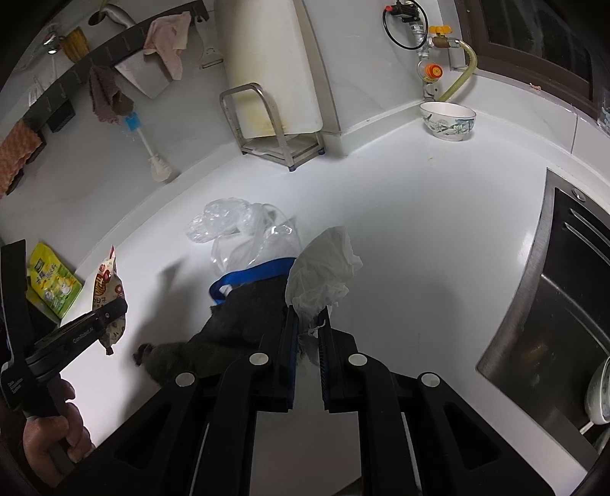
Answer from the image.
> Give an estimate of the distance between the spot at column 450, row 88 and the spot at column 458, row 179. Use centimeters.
Looks like 28.0 cm.
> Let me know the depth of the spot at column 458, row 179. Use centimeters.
Approximately 27.1 cm.
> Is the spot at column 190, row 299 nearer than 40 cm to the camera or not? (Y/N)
Y
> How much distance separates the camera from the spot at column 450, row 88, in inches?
Roughly 13.0 in.
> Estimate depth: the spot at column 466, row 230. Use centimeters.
21.6 cm, roughly.
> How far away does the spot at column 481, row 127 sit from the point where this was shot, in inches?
Depth: 14.1 in.
